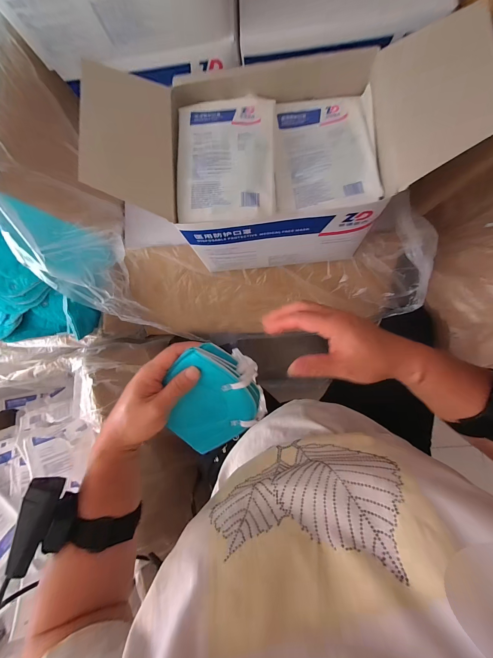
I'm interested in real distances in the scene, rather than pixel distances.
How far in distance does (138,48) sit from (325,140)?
275mm

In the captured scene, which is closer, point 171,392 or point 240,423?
point 171,392

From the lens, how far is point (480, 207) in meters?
0.481

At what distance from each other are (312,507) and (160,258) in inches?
18.42

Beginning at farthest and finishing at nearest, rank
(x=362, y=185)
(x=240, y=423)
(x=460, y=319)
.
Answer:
(x=460, y=319), (x=362, y=185), (x=240, y=423)

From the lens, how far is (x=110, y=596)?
0.260 meters

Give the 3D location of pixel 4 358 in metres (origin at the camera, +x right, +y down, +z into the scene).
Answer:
(-0.508, 0.061, 0.542)

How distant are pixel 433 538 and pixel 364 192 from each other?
352 mm

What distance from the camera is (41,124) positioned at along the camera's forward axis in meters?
0.373

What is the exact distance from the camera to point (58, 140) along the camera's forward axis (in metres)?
0.397

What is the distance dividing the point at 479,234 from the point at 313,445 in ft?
1.687

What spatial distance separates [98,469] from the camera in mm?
257

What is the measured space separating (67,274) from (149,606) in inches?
15.02

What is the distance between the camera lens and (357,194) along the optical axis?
333 mm

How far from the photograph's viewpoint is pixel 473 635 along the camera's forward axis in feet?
0.456

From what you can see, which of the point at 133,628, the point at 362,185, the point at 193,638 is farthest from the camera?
the point at 362,185

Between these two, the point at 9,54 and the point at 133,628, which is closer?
the point at 133,628

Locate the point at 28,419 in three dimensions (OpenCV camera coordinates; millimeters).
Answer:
(-508, 211, 603)

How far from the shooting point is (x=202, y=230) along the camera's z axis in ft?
1.085

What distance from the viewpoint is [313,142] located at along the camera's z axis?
0.351 m

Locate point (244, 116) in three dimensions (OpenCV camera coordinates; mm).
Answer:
(-3, -279, 340)

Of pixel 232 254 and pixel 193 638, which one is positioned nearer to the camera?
pixel 193 638

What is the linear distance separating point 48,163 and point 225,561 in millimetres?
534
